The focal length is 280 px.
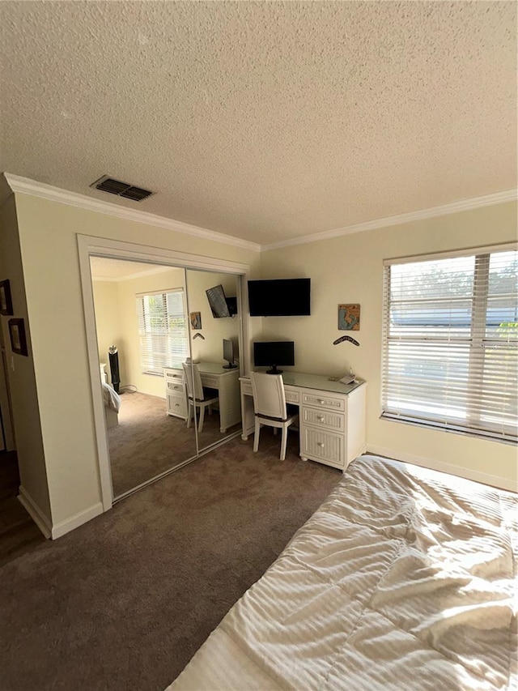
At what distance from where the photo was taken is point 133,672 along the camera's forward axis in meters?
1.28

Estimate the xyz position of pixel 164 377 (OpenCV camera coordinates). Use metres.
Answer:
(-0.99, 0.33, 2.96)

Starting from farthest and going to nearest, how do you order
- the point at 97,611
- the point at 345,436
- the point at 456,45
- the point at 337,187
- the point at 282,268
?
the point at 282,268 → the point at 345,436 → the point at 337,187 → the point at 97,611 → the point at 456,45

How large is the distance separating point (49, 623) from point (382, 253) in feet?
12.3

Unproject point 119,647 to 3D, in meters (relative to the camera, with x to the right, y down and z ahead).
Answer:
(-0.69, 1.49, 1.39)

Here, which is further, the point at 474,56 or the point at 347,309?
the point at 347,309

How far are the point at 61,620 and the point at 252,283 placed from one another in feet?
10.6

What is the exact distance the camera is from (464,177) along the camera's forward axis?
2.05m

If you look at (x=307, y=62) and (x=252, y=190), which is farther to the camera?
(x=252, y=190)

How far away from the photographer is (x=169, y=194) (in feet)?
7.13

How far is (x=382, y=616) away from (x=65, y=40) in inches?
84.7

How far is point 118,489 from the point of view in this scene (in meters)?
2.54

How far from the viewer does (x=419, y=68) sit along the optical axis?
3.65 feet

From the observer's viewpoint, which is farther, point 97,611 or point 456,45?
point 97,611

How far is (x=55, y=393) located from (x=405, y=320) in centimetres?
319

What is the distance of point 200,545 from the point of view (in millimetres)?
1999

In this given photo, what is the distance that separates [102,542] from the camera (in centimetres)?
205

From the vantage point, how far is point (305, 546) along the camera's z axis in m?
1.15

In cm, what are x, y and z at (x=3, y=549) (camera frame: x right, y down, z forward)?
(-181, 144, 199)

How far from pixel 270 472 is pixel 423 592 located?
2.04m

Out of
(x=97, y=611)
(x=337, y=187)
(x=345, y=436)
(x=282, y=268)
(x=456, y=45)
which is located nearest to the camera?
(x=456, y=45)

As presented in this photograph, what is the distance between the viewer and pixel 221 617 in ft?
5.01

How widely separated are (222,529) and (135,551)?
609 mm
